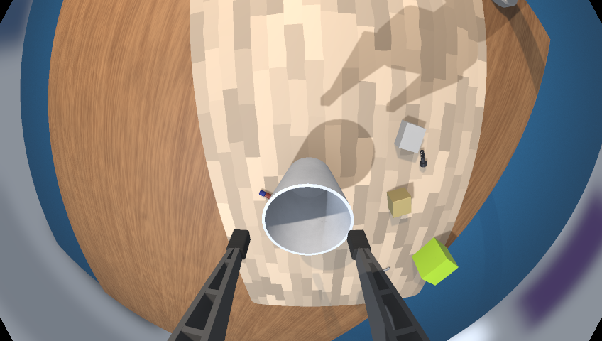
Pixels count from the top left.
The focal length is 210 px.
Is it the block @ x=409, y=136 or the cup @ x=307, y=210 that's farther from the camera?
The cup
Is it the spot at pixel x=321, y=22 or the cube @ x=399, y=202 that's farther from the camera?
The cube @ x=399, y=202
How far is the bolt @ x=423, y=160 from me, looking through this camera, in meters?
0.259 meters
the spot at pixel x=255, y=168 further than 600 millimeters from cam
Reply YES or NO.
NO
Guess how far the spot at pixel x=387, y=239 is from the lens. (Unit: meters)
0.332 meters
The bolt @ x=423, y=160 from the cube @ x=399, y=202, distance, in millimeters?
68 millimeters
